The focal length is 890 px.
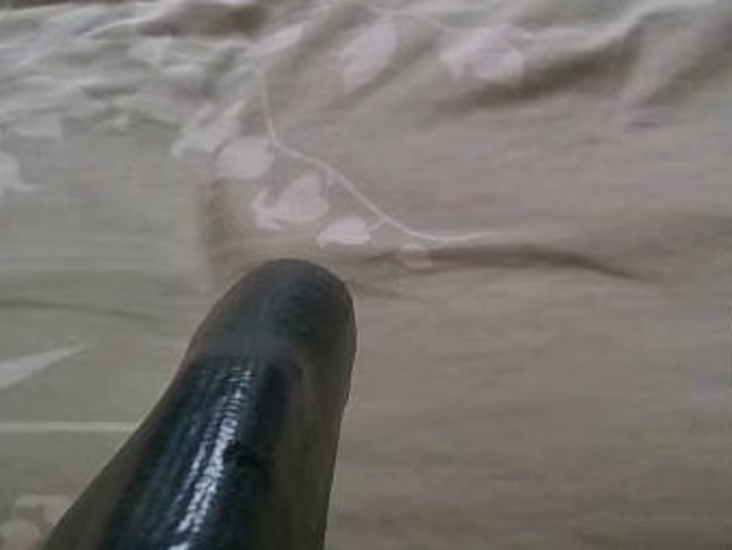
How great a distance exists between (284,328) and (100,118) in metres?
0.261

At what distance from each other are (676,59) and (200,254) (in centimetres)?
17.6

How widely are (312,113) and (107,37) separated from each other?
0.316ft

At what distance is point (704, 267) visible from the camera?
247 mm

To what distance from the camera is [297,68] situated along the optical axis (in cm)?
32.3

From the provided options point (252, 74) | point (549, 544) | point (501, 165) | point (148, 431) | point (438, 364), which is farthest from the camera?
point (252, 74)

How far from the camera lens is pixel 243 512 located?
0.063 metres

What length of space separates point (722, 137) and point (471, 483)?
0.467 feet

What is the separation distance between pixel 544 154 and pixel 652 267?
0.055m

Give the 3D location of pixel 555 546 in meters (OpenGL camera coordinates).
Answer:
(0.048, -0.069, -0.215)

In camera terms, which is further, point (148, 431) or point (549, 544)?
point (549, 544)

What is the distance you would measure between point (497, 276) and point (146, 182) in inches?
4.88

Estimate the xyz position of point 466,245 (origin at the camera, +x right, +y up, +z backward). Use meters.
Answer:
(0.031, 0.009, -0.266)

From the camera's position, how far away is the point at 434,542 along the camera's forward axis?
221 millimetres

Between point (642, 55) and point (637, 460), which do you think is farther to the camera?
point (642, 55)

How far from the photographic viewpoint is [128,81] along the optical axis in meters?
0.333

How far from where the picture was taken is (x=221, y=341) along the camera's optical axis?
0.082 m

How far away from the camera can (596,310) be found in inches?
9.68

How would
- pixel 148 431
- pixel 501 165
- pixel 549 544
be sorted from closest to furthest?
pixel 148 431 → pixel 549 544 → pixel 501 165

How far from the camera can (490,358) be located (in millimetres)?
243

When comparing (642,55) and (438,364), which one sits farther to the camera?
(642,55)

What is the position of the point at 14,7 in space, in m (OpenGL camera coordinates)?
(-0.140, 0.108, -0.368)

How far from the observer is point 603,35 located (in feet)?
1.009
